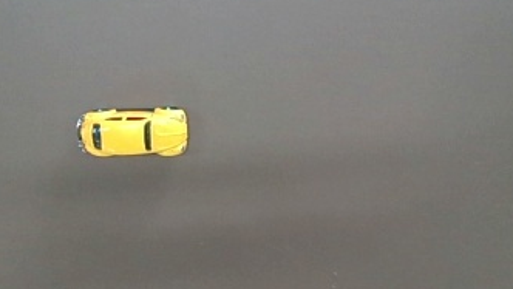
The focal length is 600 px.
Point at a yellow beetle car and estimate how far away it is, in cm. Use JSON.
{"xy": [133, 133], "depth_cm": 58.4}
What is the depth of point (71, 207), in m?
0.630
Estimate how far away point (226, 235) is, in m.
0.641
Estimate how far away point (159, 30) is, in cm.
59.8
